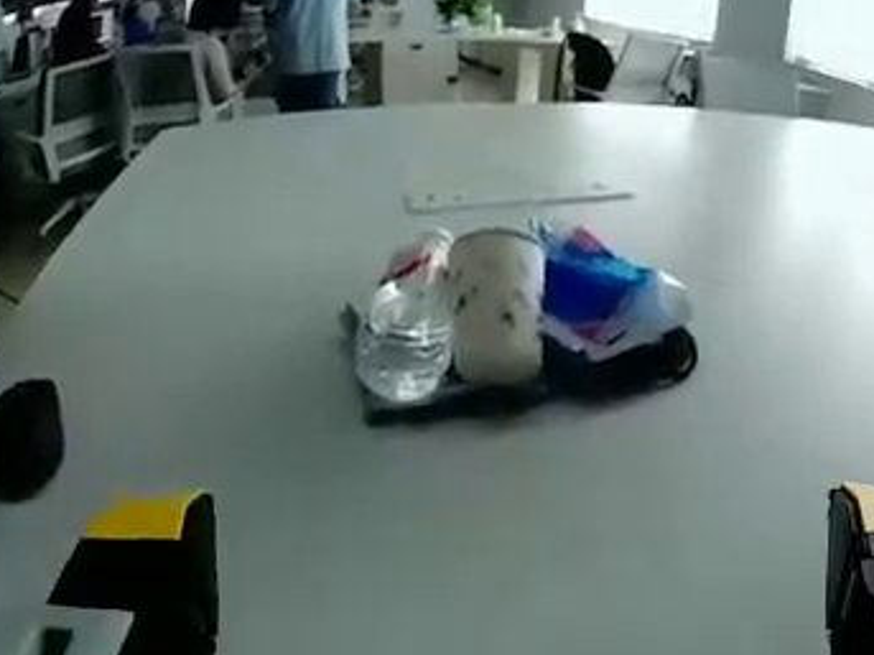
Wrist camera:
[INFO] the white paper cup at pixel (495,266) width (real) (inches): 2.0
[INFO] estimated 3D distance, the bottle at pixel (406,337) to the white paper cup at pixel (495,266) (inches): 2.8
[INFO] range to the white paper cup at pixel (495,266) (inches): 13.0
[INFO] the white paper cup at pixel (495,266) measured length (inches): 3.7
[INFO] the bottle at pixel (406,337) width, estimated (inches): 2.2
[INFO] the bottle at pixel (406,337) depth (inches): 12.9
